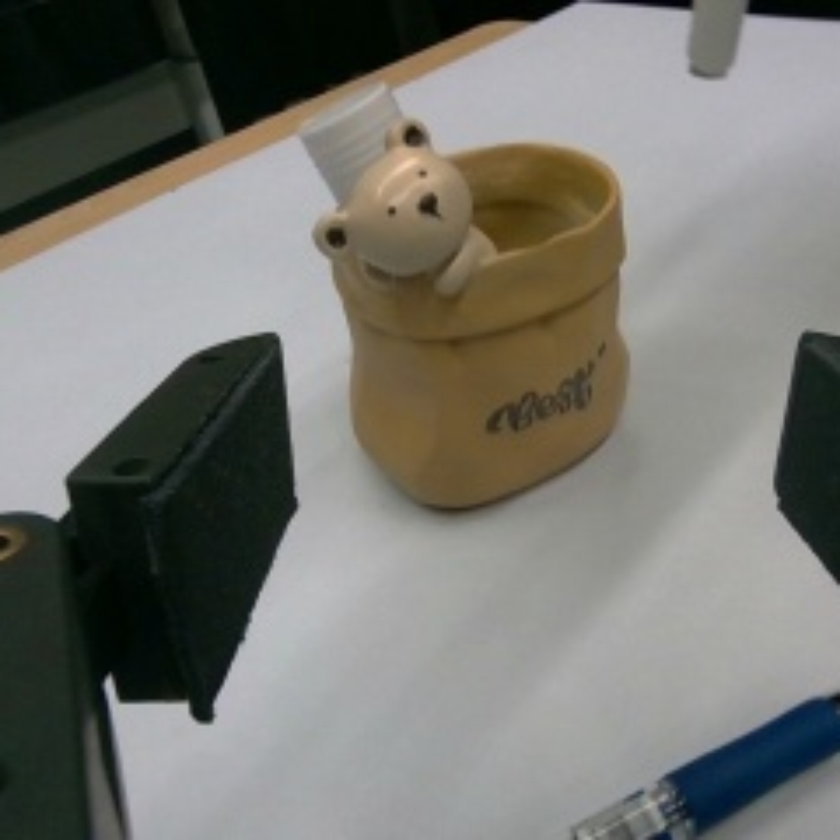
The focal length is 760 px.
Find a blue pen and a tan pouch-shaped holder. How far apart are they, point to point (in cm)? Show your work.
Blue pen: pixel (733, 775), depth ~ 14.9 cm
Tan pouch-shaped holder: pixel (491, 365), depth ~ 19.1 cm
Offset in the image plane ~ 9.6 cm
Depth offset = 19.1 - 14.9 = 4.2 cm
Straight-line distance = sqrt(offset in the image plane**2 + depth offset**2) = sqrt(9.6**2 + 4.2**2) = 10.5 cm
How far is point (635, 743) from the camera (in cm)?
16.6
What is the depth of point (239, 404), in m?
0.088
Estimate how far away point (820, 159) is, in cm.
36.5
